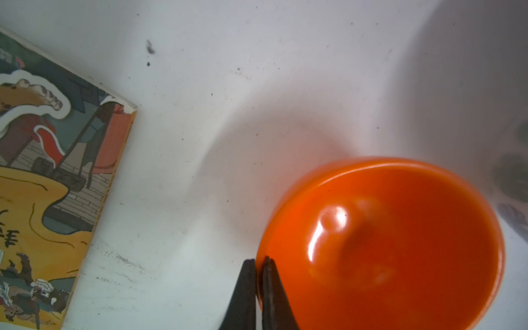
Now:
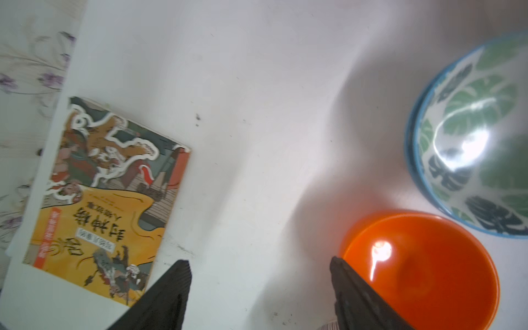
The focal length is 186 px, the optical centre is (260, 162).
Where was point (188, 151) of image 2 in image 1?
[131, 112]
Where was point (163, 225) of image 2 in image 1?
[90, 228]
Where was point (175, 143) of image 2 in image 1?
[104, 94]
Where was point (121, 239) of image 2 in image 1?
[13, 245]
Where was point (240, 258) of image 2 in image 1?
[215, 278]
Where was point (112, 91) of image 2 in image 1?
out of view
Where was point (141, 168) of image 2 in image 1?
[37, 132]
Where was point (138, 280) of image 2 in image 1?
[53, 300]
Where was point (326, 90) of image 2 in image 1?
[390, 36]
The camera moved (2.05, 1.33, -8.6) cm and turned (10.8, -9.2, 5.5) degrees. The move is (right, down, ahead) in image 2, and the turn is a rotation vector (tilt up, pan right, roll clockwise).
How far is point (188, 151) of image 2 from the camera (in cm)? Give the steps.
In image 1: (131, 112)
Lens distortion: small
Corrected for the turn = (131, 112) rotated by (-10.8, 9.2, -5.5) degrees = (172, 161)
Shift in x = 172 − 188 = -16 px
Pixels from centre = 172 − 260 = -88 px
Depth = (focal length × move right − pixels from centre × move ahead) ÷ shift = (186 × 2.05 − (-88) × (-8.6)) ÷ (-16) = (381.3 − 756.8) ÷ (-16) = -375.5 ÷ (-16) = 23.5 cm
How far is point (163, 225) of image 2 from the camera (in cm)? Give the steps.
In image 1: (90, 228)
Lens distortion: small
Corrected for the turn = (90, 228) rotated by (-10.8, 9.2, -5.5) degrees = (134, 274)
Shift in y = 274 − 225 = 49 px
Pixels from centre = 274 − 162 = 112 px
Depth = (focal length × move down − pixels from centre × move ahead) ÷ shift = (186 × 1.33 − 112 × (-8.6)) ÷ 49 = (247.38 − (-963.2)) ÷ 49 = 1210.58 ÷ 49 = 24.7 cm
